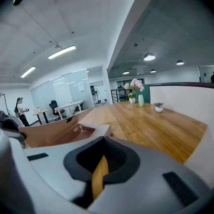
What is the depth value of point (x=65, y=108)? Close to 322.7 cm.
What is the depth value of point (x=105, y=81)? Close to 332.8 cm.
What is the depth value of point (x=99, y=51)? Close to 269.5 cm.
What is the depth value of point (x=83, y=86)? Close to 314.7 cm.
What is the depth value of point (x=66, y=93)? Close to 310.8 cm.
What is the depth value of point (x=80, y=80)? Close to 306.2 cm.
